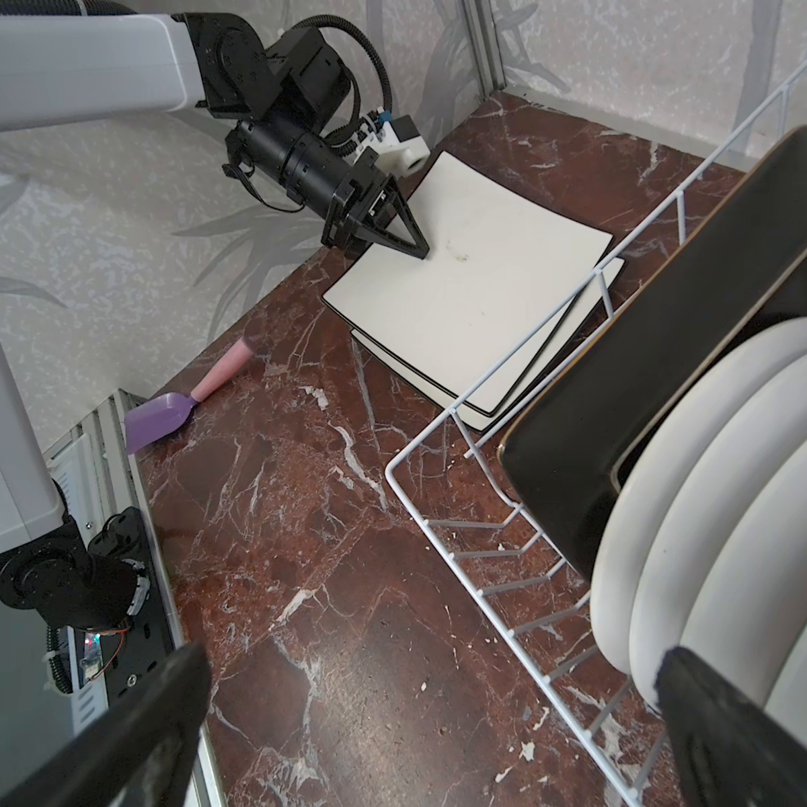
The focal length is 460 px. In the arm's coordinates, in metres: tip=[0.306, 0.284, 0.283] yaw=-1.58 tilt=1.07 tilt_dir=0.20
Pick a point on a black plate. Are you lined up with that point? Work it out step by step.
Black plate: pixel (759, 270)
Spot straight below the gripper: (563, 700)
Error right in the image ≈ 0.124 m
Error up in the image ≈ 0.138 m
Image right, in the arm's axes = (cos(yaw), sin(yaw)) = (cos(-1.58), sin(-1.58)) = (-0.009, -1.000)
Image up, in the arm's axes = (-sin(yaw), cos(yaw)) = (1.000, -0.009)
Move = error right × image right + error up × image up = 0.124 × (-0.009, -1.000) + 0.138 × (1.000, -0.009) = (0.137, -0.125) m
Target = tip + move = (0.306, 0.284) + (0.137, -0.125) = (0.443, 0.159) m
Distance to move = √(0.137² + (-0.125)²) = 0.185 m
Lined up (within 0.02 m)? 0.185 ≥ 0.02, so no
